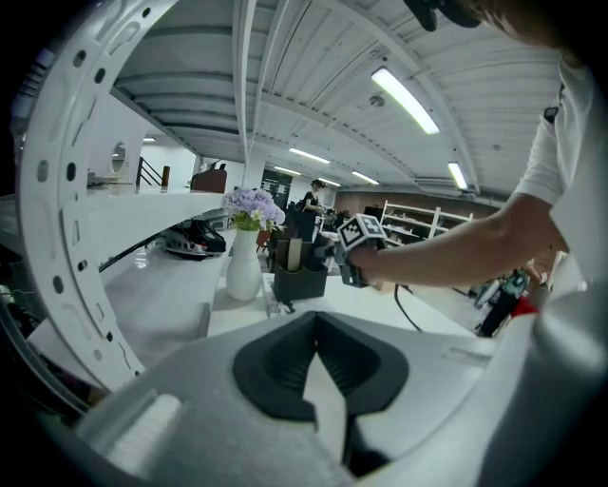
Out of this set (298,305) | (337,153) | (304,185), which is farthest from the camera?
(304,185)

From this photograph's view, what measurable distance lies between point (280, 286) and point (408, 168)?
15.524 feet

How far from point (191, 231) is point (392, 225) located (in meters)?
5.116

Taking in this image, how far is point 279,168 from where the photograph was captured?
185.28 inches

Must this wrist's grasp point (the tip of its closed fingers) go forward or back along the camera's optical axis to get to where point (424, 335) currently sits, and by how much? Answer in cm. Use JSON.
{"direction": "back", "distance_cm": 5.9}

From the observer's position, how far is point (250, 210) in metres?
0.287

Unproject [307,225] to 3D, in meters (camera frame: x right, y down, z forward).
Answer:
(-0.050, -0.206, 1.903)

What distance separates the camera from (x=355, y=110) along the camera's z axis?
1.894 m

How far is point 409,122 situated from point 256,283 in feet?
10.042

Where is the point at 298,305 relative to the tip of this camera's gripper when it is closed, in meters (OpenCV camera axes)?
(-0.044, 0.133, 0.283)

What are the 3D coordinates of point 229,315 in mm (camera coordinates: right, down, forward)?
(-201, 183, 303)

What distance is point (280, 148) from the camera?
152.10 inches

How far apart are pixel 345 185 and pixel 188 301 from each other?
5.605 meters

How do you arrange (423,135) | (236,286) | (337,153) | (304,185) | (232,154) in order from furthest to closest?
(304,185), (337,153), (423,135), (232,154), (236,286)

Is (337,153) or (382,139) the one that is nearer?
(382,139)

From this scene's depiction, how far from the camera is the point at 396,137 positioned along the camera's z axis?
7.431 ft

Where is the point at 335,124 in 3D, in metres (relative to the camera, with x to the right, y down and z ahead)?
(0.484, -2.301, 2.338)

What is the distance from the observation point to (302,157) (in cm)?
441.4

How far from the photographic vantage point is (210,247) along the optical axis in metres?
0.745

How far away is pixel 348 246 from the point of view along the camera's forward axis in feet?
1.028

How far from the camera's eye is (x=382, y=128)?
85.57 inches

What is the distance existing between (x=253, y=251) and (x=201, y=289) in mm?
353

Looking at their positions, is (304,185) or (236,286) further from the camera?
(304,185)

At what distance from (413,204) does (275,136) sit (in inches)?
185.68

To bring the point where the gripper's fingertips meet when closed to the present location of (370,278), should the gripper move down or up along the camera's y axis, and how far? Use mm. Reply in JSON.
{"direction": "down", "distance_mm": 29}

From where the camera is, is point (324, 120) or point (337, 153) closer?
point (324, 120)

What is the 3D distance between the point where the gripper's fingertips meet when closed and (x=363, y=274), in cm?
23.1
